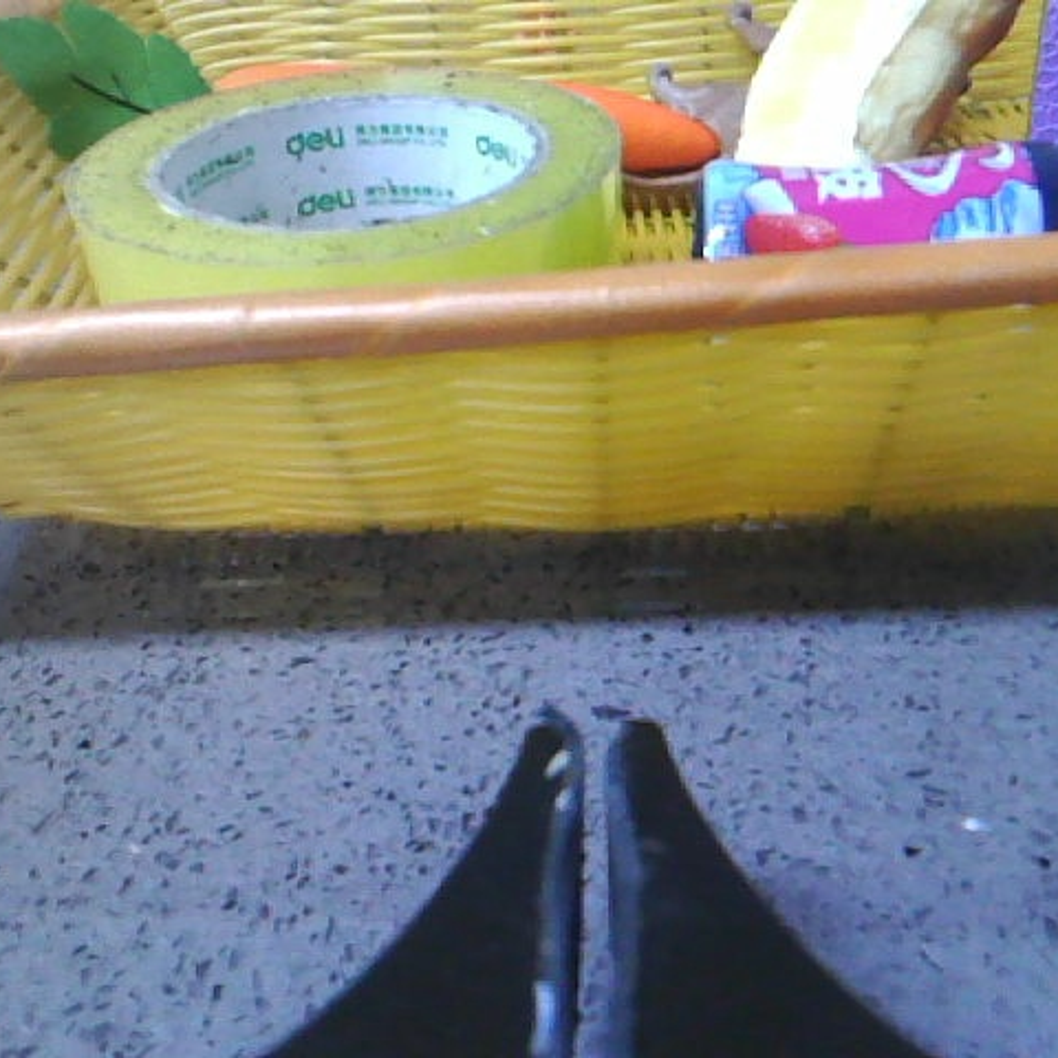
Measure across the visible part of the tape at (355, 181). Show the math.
Real size ≈ 10.5 cm
Edges: (67, 197), (619, 161)
Size in pixels = √((619 - 67)² + (197 - 161)²) = 553 px
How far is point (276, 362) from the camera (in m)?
0.15
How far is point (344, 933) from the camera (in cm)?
14.8
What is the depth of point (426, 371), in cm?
14.8
